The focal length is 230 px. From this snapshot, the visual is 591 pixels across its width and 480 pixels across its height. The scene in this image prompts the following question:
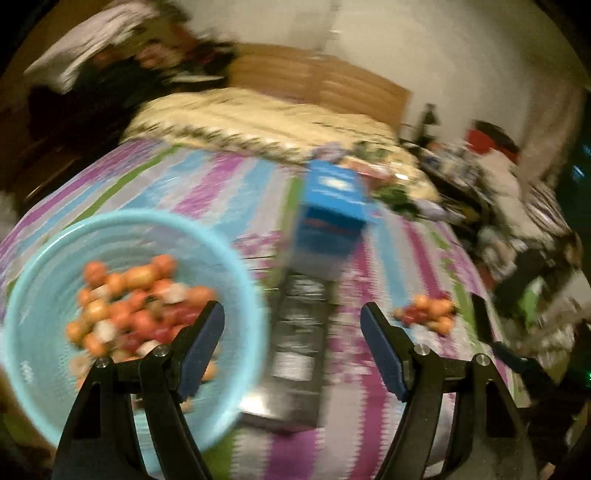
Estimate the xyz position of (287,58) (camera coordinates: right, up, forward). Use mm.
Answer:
(-57, 1416, 1280)

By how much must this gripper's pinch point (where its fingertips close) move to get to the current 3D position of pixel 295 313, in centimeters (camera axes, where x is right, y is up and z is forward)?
(0.1, -3.7, 10.9)

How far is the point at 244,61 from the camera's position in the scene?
1293 mm

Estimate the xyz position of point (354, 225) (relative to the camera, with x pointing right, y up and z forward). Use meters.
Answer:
(0.068, 0.024, 0.252)

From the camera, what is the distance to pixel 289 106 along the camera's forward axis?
3.804 feet

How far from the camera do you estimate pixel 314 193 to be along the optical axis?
25.9 centimetres

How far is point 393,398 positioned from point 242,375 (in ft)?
0.815

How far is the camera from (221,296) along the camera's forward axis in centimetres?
28.3

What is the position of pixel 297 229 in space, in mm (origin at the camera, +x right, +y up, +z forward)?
(3, 20, 261)

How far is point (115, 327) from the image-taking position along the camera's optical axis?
0.206 metres

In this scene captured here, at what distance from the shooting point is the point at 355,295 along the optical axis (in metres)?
0.400

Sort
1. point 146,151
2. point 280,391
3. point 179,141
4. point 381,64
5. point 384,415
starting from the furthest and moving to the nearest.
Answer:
point 381,64 → point 179,141 → point 146,151 → point 384,415 → point 280,391

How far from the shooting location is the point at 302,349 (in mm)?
207

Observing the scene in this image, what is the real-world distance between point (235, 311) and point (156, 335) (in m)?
0.109

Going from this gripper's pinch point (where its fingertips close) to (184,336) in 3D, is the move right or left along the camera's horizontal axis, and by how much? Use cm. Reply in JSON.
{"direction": "left", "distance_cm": 4.5}

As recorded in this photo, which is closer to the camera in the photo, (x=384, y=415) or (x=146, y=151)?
(x=384, y=415)

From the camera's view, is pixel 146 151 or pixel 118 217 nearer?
pixel 118 217

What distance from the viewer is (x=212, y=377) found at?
8.86 inches

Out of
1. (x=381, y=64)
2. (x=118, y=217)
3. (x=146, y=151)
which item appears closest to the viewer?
(x=118, y=217)

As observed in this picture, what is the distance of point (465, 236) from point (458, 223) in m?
0.181

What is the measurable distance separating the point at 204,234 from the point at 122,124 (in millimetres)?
1236

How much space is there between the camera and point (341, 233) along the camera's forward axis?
0.851ft

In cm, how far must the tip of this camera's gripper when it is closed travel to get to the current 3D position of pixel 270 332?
9.8

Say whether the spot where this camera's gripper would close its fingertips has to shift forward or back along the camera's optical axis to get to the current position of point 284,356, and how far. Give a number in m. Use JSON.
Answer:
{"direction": "forward", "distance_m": 0.066}

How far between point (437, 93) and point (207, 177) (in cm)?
193.5

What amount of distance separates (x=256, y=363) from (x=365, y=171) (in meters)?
0.660

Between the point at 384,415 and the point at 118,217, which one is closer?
the point at 384,415
